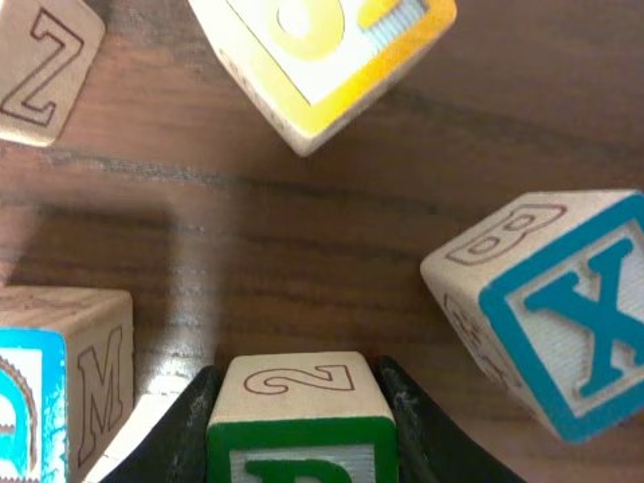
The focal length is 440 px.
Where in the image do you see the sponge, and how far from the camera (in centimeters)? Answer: No sponge in this image.
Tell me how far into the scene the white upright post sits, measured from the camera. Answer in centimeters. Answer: No white upright post visible.
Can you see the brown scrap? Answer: No.
